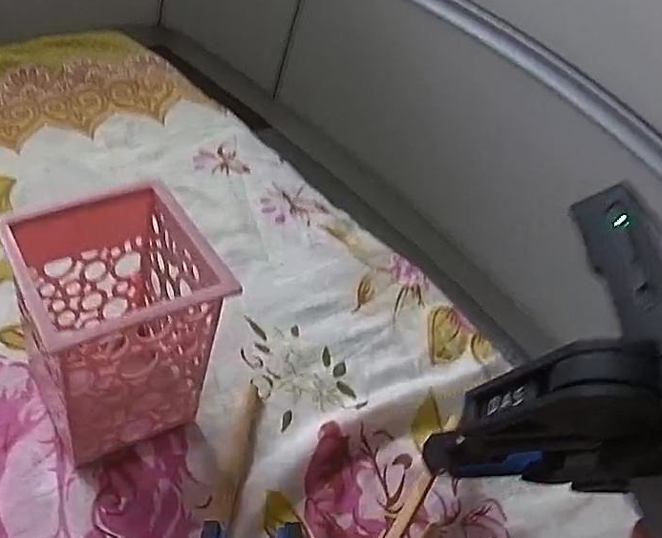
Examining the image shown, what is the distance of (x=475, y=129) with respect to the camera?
77.9 centimetres

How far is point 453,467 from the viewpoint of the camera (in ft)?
0.88

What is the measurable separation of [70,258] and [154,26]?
3.642 feet

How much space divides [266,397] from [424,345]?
0.11 m

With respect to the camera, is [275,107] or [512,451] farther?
[275,107]

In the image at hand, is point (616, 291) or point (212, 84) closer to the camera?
point (616, 291)

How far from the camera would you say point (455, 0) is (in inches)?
28.52

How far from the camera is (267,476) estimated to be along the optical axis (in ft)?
0.90

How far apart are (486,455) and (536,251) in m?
0.59

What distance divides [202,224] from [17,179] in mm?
139

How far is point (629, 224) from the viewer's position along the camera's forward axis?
0.20 meters

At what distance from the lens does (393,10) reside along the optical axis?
0.80 meters

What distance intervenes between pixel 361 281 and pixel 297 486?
6.36 inches

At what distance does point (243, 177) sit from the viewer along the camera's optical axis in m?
0.45

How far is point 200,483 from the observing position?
0.864ft

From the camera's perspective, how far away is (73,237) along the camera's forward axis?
240 mm

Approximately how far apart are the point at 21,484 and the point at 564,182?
26.93 inches

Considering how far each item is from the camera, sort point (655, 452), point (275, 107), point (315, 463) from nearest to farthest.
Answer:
point (655, 452) → point (315, 463) → point (275, 107)

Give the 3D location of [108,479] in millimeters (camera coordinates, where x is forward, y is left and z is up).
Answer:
(250, 104, -96)

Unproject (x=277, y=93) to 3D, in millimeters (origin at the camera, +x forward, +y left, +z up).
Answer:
(1024, 87, 317)

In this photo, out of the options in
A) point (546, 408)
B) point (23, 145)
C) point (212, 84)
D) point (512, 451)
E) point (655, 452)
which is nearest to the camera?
point (655, 452)

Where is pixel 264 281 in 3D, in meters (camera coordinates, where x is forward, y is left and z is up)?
(0.374, 0.042, -0.008)

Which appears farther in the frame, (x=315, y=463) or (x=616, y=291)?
(x=315, y=463)
